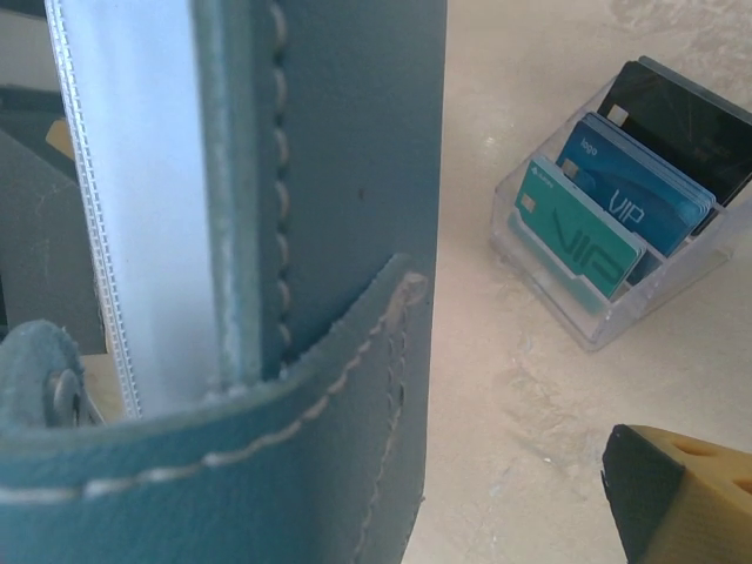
Prompt: What's the biggest dimension of the blue credit card near (653, 200)?
Response: about 8.5 centimeters

Prompt: Which one is more in the foreground, the black card near (693, 128) or the holder near (593, 317)?
Response: the black card

